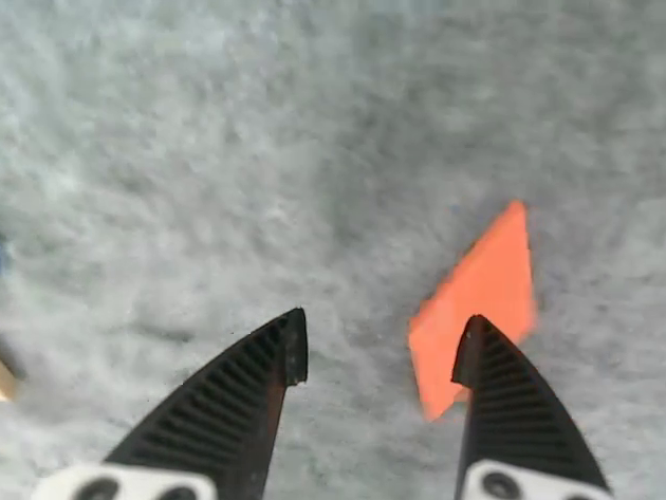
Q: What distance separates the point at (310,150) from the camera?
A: 13 centimetres.
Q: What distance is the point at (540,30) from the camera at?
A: 11 centimetres.
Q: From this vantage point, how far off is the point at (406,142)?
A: 12 centimetres.
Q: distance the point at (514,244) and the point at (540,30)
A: 5 centimetres.
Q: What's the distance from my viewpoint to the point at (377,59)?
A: 11 centimetres.
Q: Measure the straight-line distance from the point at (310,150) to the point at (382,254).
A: 4 centimetres.
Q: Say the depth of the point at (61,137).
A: 13 centimetres.
